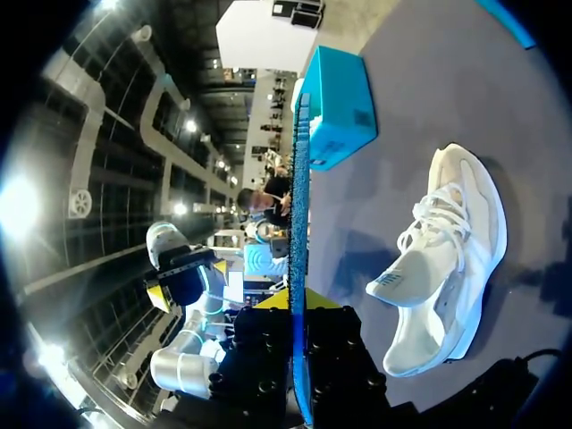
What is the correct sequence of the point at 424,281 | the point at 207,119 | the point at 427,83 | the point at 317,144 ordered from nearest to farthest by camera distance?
the point at 424,281 < the point at 427,83 < the point at 317,144 < the point at 207,119

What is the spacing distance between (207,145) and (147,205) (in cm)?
374.7

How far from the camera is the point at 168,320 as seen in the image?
16.550ft

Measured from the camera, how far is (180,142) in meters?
5.747

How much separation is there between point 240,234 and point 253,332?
253.72 inches

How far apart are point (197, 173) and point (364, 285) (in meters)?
7.982

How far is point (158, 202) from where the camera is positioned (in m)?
4.982

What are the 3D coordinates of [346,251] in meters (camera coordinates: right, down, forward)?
(0.146, 0.097, 0.554)

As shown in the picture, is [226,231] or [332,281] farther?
[226,231]

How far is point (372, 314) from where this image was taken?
0.384 meters

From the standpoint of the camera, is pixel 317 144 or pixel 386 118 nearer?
pixel 386 118

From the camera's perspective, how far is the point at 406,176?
304 millimetres

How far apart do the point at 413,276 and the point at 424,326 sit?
0.400ft

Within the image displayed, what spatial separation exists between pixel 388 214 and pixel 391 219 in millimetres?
14

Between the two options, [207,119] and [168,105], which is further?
[207,119]

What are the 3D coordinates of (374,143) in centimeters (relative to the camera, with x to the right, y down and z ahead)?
(18.3, -18.5, 40.3)

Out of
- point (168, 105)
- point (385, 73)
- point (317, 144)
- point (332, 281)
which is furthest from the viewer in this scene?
point (168, 105)

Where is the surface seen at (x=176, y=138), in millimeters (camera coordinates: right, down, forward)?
(-4490, -2980, 5410)

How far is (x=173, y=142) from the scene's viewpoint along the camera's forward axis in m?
5.321

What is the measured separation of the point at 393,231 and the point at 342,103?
0.304m

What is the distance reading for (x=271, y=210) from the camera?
1561 millimetres

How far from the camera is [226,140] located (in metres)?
7.076

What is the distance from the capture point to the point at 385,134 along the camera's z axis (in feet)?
1.161
